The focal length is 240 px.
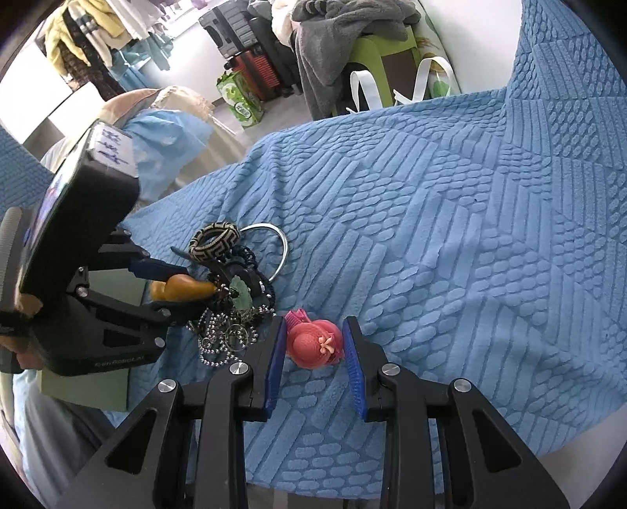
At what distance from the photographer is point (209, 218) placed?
227mm

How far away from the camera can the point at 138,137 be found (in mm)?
454

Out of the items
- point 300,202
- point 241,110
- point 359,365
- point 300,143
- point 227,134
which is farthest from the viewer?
point 241,110

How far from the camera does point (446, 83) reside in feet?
1.450

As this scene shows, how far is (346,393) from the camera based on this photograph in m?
0.123

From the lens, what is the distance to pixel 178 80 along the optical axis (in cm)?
150.1

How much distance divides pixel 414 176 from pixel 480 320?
0.405 ft

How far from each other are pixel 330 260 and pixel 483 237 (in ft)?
0.363

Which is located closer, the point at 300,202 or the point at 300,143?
the point at 300,202

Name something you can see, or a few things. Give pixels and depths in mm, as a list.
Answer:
- blue quilted textured cloth (451,243): 141 mm
- small pink hat-shaped charm (316,343): 112 mm

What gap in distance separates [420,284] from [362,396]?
0.290 ft

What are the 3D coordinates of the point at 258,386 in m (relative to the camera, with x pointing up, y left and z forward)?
(-0.043, 0.018, 0.073)

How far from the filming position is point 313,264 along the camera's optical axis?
169 mm

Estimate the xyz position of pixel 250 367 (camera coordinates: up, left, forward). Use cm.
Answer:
(-3.9, 2.2, 7.9)

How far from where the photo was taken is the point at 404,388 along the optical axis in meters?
0.067

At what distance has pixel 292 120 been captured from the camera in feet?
3.704

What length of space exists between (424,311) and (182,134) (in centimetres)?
71.1
